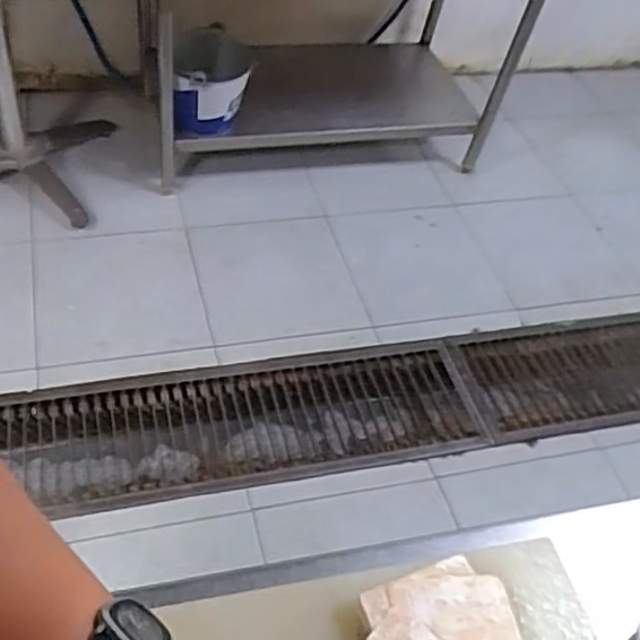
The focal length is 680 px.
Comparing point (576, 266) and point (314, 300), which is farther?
point (576, 266)

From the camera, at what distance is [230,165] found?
2.12 m

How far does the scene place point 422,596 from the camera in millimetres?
428

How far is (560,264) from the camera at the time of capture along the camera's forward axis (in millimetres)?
2094

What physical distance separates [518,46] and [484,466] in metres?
1.14

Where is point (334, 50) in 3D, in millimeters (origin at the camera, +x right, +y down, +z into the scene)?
(42, -924, 2297)

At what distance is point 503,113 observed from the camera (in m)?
2.58

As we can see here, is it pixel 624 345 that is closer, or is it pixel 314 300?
pixel 314 300

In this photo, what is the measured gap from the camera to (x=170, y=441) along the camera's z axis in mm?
1698

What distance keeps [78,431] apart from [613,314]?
147.0cm

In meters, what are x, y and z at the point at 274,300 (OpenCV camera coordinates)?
(-0.127, -0.055, 1.799)

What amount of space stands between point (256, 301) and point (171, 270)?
0.25 meters

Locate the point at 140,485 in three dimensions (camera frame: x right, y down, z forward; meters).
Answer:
(-0.397, 0.361, 1.477)

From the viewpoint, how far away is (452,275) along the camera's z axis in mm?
1961

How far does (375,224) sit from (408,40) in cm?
74.4

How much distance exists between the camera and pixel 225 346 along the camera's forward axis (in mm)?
1687

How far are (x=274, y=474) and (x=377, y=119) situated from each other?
3.656 ft

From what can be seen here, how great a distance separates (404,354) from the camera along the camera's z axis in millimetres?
1773

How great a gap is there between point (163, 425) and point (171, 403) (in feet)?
0.27

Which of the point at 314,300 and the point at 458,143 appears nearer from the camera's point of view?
the point at 314,300

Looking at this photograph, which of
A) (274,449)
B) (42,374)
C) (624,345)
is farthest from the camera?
(624,345)

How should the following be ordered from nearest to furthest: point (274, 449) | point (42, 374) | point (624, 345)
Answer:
1. point (42, 374)
2. point (274, 449)
3. point (624, 345)

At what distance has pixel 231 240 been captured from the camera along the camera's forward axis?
1909 millimetres
